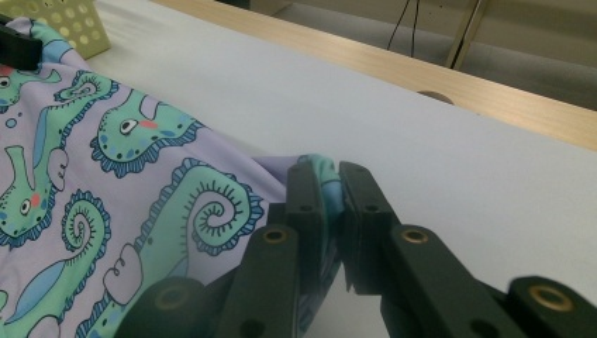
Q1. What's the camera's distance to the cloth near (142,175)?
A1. around 0.139 m

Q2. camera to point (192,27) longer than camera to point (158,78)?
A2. yes

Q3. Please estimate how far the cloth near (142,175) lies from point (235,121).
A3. around 0.163 m

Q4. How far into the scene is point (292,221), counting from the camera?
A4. around 0.078 m

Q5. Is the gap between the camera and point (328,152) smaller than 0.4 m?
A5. yes

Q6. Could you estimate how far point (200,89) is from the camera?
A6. around 0.330 m

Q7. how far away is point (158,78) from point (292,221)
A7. around 0.332 m

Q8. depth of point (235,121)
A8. around 0.294 m

